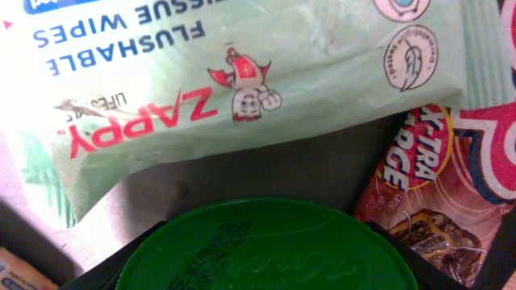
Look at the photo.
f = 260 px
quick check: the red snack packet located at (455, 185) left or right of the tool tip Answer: To center on the red snack packet located at (455, 185), the arm must translate right.
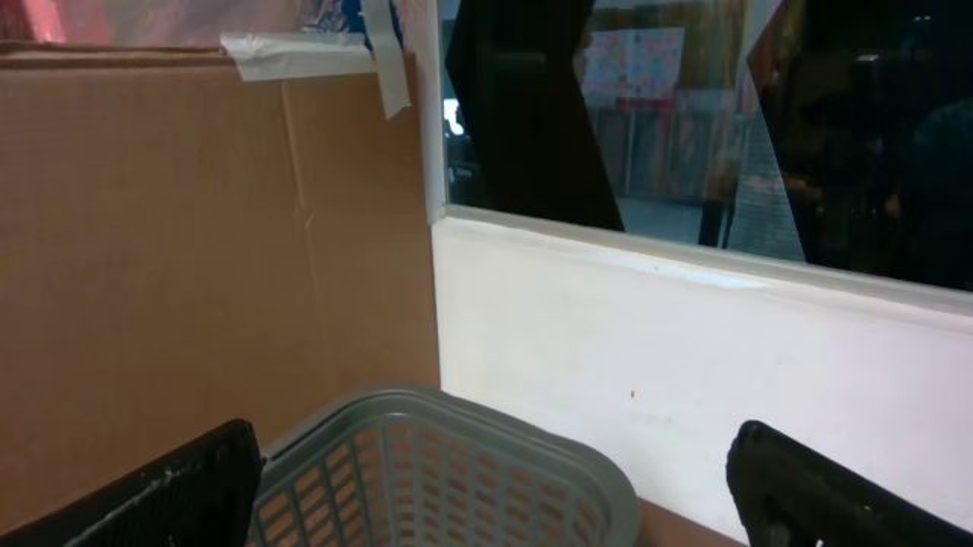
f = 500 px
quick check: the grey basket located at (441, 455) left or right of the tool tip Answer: To center on the grey basket located at (441, 455), the arm must translate left.
